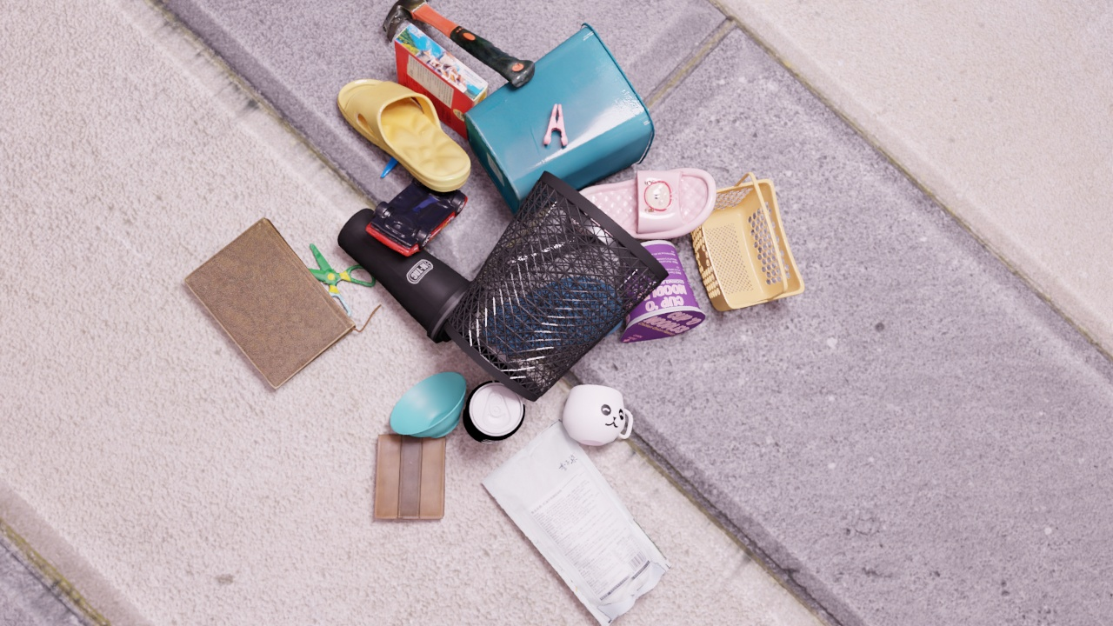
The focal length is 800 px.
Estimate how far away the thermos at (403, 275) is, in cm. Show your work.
Opposite edges: (341, 229), (450, 338)
Physical size across the view: about 22.4 cm
Size in pixels = sqrt((450 - 341)^2 + (338 - 229)^2) = 154 px
Depth = focal length * physical size / size in pixels = 800 * 22.4 / 154 = 116.4 cm
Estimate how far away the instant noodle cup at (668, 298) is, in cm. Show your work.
Opposite edges: (659, 239), (659, 338)
Physical size across the view: about 14.9 cm
Size in pixels = 338 - 239 = 99 px
Depth = focal length * physical size / size in pixels = 800 * 14.9 / 99 = 120.4 cm
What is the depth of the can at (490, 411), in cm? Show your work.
Opposite edges: (462, 411), (525, 411)
Physical size across the view: about 8.6 cm
Size in pixels = 525 - 462 = 63 px
Depth = focal length * physical size / size in pixels = 800 * 8.6 / 63 = 109.2 cm
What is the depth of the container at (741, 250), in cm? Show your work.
Opposite edges: (745, 174), (783, 298)
Physical size across the view: about 19.4 cm
Size in pixels = sqrt((783 - 745)^2 + (298 - 174)^2) = 130 px
Depth = focal length * physical size / size in pixels = 800 * 19.4 / 130 = 119.4 cm
